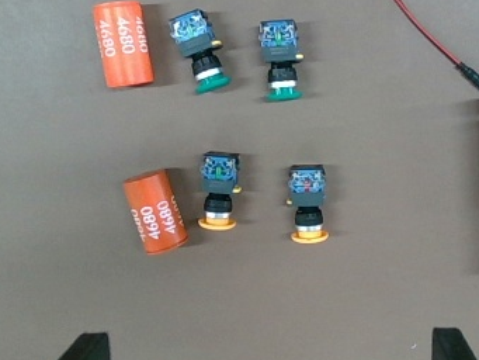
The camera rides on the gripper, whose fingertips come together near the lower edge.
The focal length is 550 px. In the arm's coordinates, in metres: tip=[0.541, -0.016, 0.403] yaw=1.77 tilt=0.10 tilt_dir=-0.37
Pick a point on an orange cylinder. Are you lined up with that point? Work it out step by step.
Orange cylinder: pixel (122, 42)
Going straight down, the gripper lands at: (321, 127)
Error right in the picture ≈ -0.190 m
Error up in the picture ≈ 0.090 m
Picture right, in the arm's axes = (cos(yaw), sin(yaw)) = (cos(1.77), sin(1.77)) = (-0.198, 0.980)
Picture up, in the arm's axes = (-sin(yaw), cos(yaw)) = (-0.980, -0.198)
Move = error right × picture right + error up × picture up = -0.190 × (-0.198, 0.980) + 0.090 × (-0.980, -0.198) = (-0.051, -0.204) m
New position = tip + move = (0.541, -0.016) + (-0.051, -0.204) = (0.490, -0.220) m
Length of the move = √((-0.051)² + (-0.204)²) = 0.210 m
Lined up (within 0.02 m)? 0.210 ≥ 0.02, so no
